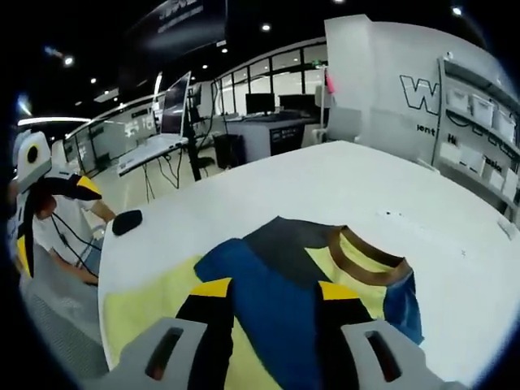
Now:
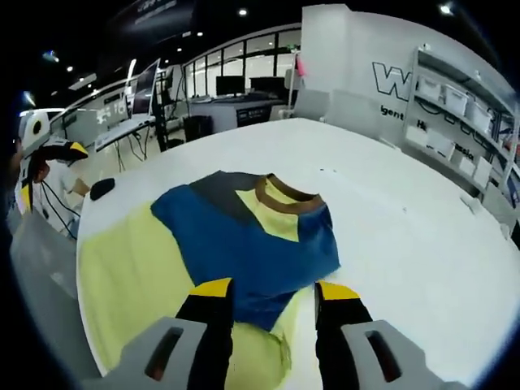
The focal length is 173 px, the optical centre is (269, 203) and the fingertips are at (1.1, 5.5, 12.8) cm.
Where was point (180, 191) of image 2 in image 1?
[234, 248]
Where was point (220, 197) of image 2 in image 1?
[288, 257]
